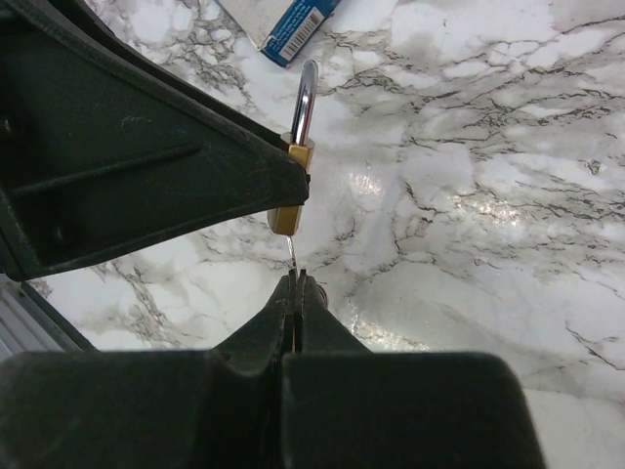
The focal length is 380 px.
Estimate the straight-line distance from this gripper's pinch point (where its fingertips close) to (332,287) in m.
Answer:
0.11

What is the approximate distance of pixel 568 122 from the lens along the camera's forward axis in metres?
0.19

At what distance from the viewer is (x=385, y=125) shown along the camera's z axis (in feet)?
0.80

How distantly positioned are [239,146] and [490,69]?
16.8 cm

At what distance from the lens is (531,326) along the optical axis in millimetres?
191

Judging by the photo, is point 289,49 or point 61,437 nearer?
point 61,437

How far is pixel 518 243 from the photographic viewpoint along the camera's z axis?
197 mm

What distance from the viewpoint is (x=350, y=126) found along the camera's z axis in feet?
0.84

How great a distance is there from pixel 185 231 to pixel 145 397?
0.09 m

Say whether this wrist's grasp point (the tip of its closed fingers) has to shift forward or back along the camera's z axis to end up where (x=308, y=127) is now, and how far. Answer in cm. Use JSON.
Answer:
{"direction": "back", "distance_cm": 2.3}

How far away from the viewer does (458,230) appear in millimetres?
214

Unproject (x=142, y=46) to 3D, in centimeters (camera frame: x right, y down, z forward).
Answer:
(-18.4, -20.2, 40.4)

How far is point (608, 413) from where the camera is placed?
172 mm

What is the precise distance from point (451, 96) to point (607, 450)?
192 mm

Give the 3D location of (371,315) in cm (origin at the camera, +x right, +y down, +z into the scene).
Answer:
(3.5, 4.9, 23.9)

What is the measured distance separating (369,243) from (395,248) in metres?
0.02

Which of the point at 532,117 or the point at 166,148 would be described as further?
the point at 532,117

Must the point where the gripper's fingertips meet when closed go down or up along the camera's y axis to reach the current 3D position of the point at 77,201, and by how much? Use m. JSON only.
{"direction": "up", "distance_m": 0.030}

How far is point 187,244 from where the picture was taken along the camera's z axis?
0.34 meters

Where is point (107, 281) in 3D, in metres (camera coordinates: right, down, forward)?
(-0.221, 0.048, 0.406)

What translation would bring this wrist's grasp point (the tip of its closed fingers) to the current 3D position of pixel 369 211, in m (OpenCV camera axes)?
(0.041, -0.036, 0.096)

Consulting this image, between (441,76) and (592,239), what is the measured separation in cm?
12.0

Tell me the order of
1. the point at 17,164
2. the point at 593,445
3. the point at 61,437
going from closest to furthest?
1. the point at 61,437
2. the point at 17,164
3. the point at 593,445

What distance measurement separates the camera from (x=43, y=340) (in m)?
0.48

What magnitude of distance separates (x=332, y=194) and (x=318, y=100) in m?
0.07

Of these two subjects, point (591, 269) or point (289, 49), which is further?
point (289, 49)

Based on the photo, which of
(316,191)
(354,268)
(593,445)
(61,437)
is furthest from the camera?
(316,191)
